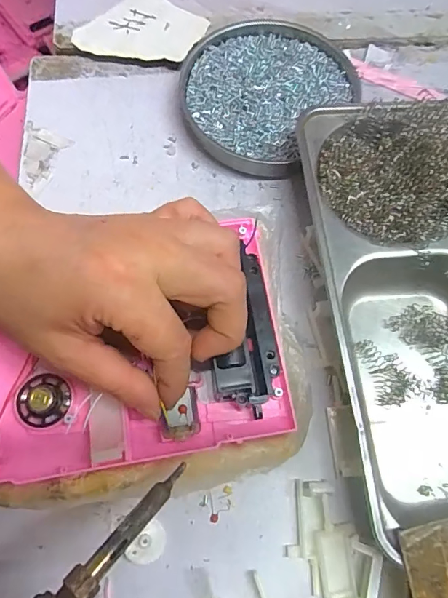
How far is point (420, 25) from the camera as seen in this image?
37.9cm

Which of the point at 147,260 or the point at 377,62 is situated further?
the point at 377,62

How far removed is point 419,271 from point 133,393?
19.4cm

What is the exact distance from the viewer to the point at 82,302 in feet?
0.563

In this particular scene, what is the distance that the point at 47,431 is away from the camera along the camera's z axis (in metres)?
0.230

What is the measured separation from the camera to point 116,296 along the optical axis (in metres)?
0.172

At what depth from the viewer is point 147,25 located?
0.366m

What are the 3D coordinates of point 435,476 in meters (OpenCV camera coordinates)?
(0.127, 0.107, 0.256)

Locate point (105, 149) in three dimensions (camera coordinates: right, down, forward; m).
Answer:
(-0.092, -0.117, 0.332)

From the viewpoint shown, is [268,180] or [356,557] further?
[268,180]

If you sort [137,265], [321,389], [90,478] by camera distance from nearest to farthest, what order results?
[137,265] → [90,478] → [321,389]

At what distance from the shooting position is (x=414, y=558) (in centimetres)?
20.3

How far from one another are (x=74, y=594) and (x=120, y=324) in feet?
0.325

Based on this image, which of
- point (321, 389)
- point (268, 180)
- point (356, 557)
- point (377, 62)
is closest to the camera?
point (356, 557)

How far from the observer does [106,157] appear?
33.0 cm

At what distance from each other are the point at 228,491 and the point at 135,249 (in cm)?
16.1

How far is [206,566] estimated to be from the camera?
9.48 inches

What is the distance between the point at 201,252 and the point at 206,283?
0.017m

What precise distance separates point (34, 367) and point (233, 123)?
233mm

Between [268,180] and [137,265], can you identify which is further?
[268,180]

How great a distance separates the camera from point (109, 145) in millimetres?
333

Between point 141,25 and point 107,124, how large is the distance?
102mm

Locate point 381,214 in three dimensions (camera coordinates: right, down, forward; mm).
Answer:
(101, -55, 273)
